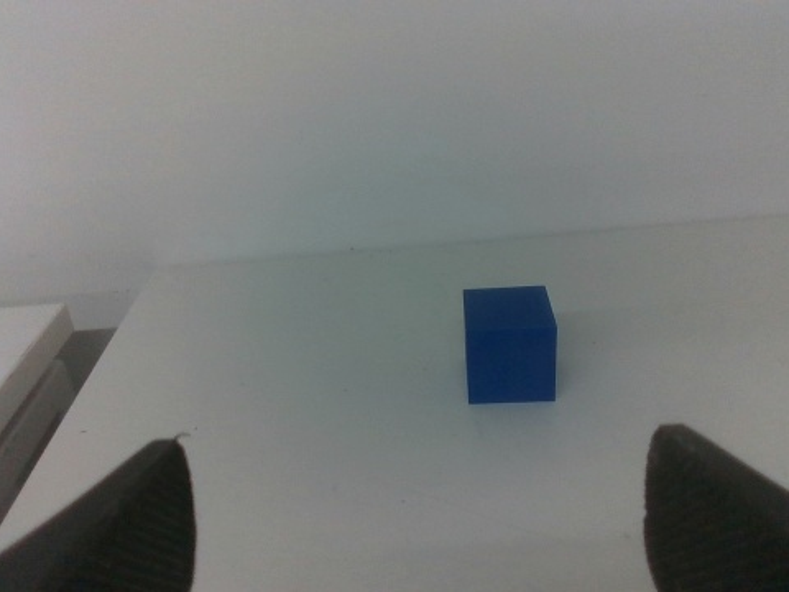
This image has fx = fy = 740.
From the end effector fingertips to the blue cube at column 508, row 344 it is 29.2 centimeters.
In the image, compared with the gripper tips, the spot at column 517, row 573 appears lower.
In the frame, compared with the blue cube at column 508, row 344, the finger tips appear lower.
